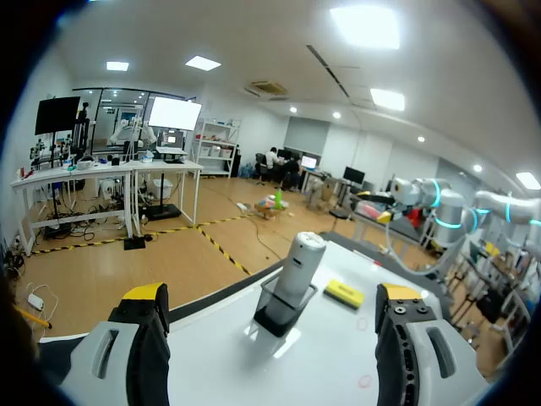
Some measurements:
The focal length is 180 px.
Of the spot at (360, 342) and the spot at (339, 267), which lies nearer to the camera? the spot at (360, 342)
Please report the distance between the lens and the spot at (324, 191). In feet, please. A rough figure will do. 12 ft
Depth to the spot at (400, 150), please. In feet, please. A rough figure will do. 12 ft
